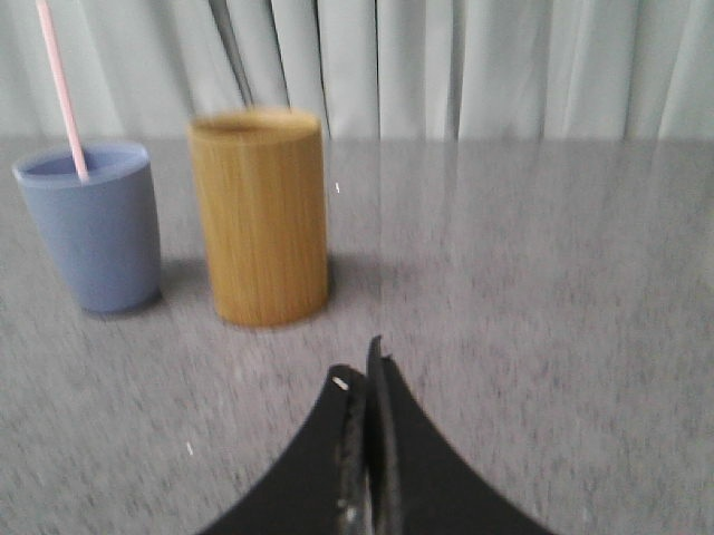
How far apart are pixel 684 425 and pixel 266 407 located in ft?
0.692

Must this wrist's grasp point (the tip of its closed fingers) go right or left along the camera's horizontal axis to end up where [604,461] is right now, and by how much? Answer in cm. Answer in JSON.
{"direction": "right", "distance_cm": 11.2}

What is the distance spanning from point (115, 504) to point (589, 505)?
20.4 centimetres

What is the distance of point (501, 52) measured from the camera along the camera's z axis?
70.2 cm

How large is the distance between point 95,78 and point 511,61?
58.1 cm

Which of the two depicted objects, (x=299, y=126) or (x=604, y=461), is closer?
(x=604, y=461)

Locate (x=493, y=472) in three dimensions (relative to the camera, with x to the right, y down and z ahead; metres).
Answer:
(0.064, 0.099, 0.252)

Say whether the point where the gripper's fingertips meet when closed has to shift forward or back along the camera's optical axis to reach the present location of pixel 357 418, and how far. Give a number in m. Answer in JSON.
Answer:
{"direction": "back", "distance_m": 0.026}

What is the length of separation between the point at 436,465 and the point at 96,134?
2.899ft

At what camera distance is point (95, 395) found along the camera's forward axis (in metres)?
0.308

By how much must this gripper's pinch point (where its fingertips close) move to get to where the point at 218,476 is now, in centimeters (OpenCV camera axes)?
(-6.5, 7.0, 13.9)

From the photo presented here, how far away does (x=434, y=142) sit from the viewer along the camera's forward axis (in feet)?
2.430

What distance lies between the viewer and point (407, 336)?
1.136 ft

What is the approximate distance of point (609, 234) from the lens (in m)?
0.466

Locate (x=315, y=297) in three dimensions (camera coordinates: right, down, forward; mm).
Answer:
(-25, 28, 365)

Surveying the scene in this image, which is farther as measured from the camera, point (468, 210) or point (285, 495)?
point (468, 210)

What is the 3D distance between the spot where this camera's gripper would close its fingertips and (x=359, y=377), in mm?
15

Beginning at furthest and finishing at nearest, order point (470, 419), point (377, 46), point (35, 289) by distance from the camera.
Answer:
point (377, 46) → point (35, 289) → point (470, 419)

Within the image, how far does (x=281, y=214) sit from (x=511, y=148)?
0.459 metres

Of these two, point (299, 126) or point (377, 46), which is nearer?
point (299, 126)

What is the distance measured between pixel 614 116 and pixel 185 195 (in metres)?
0.545

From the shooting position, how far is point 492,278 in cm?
40.7

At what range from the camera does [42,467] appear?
0.264 meters

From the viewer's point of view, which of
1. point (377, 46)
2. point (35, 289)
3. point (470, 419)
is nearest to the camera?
point (470, 419)

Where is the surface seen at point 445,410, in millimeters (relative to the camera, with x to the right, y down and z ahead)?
(48, 81, 286)

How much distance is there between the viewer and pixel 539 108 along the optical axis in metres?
0.733

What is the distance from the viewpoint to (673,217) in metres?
0.492
